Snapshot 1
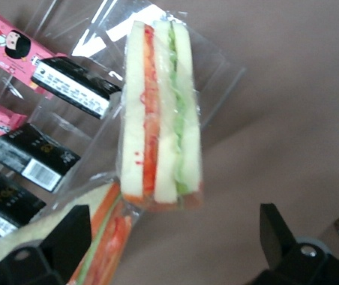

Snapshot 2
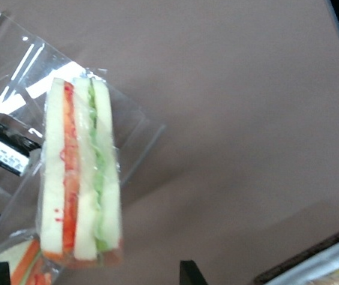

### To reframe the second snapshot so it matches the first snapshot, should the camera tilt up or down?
down

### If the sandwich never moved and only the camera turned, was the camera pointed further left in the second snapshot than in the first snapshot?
no

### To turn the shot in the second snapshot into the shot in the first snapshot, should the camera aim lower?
yes

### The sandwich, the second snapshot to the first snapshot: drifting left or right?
right

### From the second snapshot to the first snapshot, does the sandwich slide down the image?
no

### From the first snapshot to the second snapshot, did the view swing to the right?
yes

